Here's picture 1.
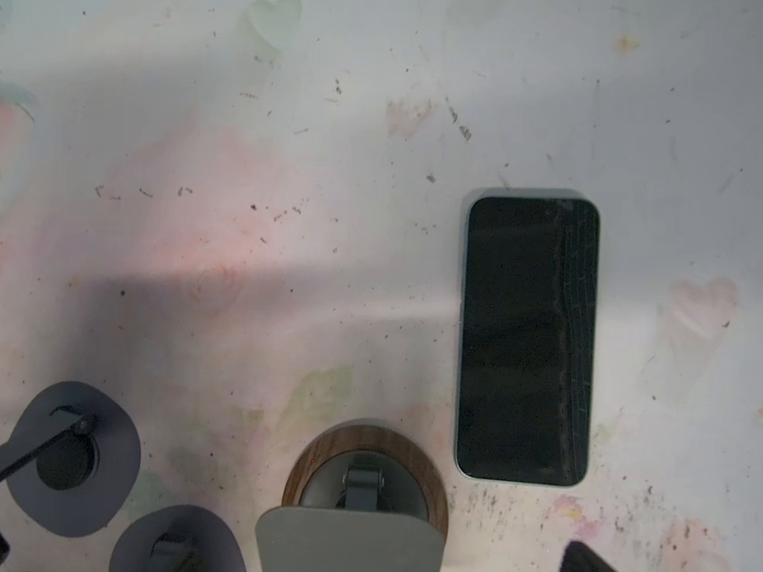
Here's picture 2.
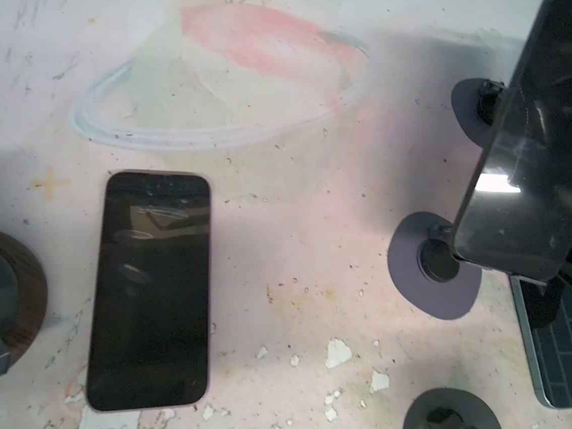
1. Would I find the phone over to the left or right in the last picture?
left
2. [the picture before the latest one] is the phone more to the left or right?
right
